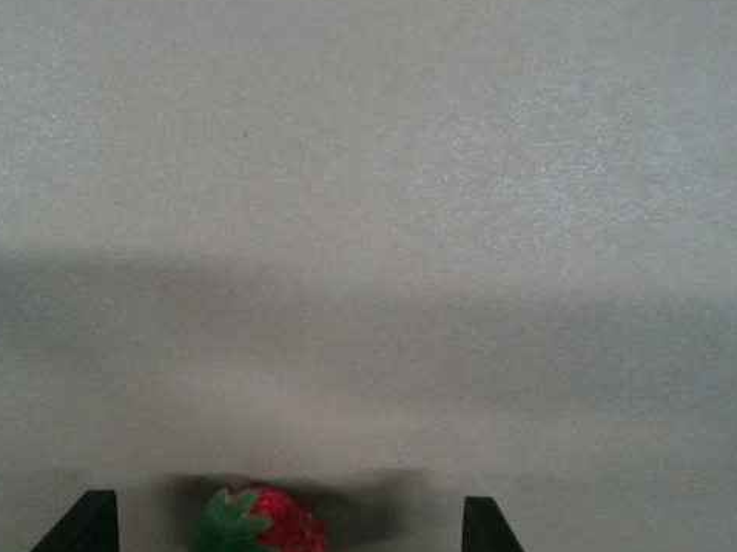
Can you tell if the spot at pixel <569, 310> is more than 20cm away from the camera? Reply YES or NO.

NO.

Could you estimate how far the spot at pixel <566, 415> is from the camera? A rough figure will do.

Around 17cm.

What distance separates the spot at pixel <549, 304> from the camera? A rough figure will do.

Around 17cm.

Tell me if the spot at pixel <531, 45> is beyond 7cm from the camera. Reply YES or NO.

YES.

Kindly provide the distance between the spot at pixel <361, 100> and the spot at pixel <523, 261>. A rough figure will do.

Around 6cm.

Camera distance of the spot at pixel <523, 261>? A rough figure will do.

Around 16cm.

